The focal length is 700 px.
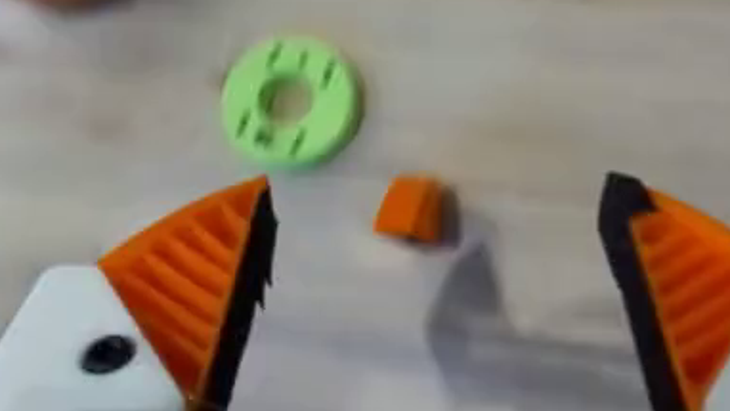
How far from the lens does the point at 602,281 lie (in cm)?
39.8

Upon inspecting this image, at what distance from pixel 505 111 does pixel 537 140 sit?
2.7cm

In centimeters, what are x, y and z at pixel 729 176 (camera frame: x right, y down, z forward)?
(21.1, -1.6, 38.9)

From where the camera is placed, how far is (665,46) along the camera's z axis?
41.0 centimetres

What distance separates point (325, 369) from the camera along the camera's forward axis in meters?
0.431

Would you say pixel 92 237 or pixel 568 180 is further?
pixel 92 237

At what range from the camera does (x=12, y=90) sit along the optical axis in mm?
518

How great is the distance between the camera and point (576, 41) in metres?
0.424

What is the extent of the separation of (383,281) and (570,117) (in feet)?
0.501

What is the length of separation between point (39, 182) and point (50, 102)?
57 mm

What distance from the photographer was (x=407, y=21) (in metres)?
0.454

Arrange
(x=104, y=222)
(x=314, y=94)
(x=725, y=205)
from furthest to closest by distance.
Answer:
1. (x=104, y=222)
2. (x=314, y=94)
3. (x=725, y=205)

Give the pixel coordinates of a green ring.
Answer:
(291, 102)

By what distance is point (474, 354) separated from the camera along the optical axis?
0.410 m

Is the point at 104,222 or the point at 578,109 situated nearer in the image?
the point at 578,109

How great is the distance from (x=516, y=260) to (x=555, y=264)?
22 mm

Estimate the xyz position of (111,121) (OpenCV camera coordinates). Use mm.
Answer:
(-172, -58, 494)

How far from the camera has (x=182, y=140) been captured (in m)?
0.479
